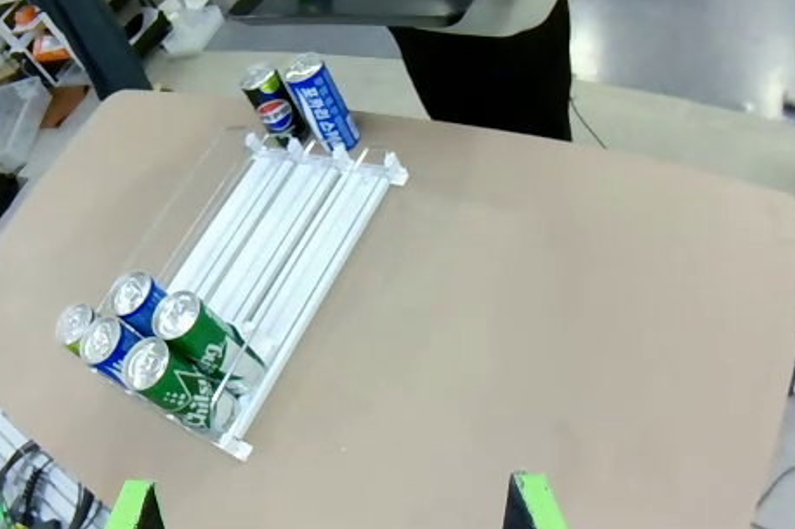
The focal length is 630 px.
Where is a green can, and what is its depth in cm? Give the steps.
Location: (198, 335)
Edge pixels: (193, 362), (225, 323)
Size in the image = √((225 - 193)² + (362 - 323)²) = 50 px
True size ≈ 4.7 cm
Depth = focal length × true size / size in the image = 630 × 4.7 / 50 = 59.2 cm
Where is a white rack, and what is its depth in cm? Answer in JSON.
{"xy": [271, 248], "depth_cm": 75.3}
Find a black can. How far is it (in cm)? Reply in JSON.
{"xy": [264, 85], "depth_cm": 76.2}
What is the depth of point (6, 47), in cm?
339.9
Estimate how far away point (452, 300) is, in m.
0.633
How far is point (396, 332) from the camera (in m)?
0.636
